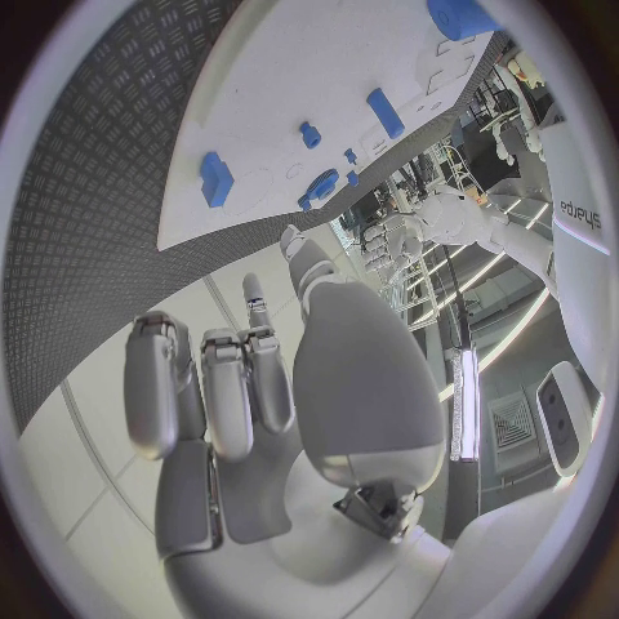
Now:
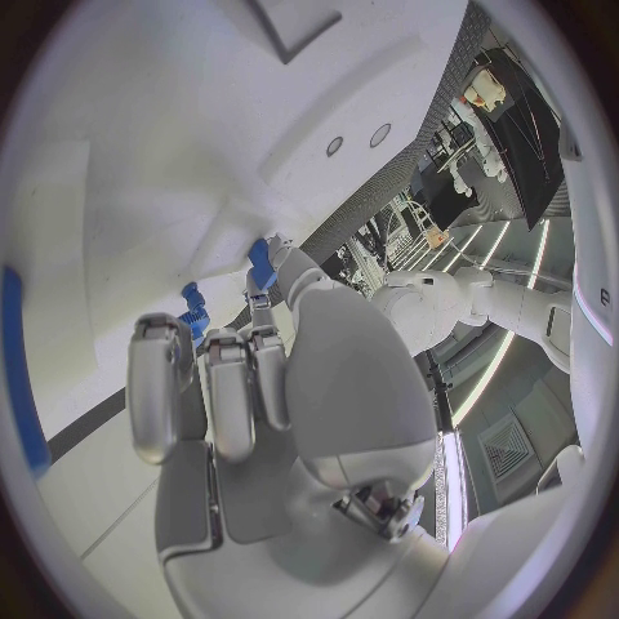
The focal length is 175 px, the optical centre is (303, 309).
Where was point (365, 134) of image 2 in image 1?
[430, 105]
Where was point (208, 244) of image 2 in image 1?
[369, 130]
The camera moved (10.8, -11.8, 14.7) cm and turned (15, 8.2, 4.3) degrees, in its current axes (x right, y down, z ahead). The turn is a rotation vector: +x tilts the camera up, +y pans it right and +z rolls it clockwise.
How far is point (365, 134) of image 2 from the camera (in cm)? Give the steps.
Match in image 1: (430, 105)
Lens distortion: too large to triangulate
Depth by eye ≈ 9.3 cm
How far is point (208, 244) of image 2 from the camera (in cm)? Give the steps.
Match in image 1: (369, 130)
Lens distortion: too large to triangulate
Depth by eye ≈ 9.5 cm
